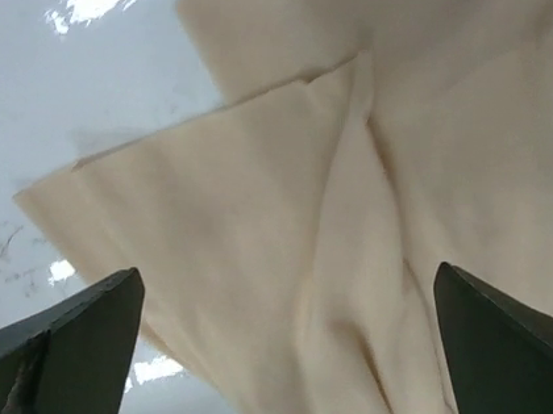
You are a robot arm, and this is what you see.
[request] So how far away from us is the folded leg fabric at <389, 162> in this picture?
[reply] roughly 21.5 centimeters
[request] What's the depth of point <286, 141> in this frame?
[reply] roughly 21.4 centimeters
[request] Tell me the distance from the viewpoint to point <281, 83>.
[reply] roughly 20.2 centimeters
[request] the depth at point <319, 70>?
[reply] roughly 19.8 centimeters
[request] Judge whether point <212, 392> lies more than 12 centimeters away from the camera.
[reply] yes
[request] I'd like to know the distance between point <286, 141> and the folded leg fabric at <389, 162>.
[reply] roughly 4.4 centimeters
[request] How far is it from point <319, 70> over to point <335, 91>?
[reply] roughly 1.0 centimeters
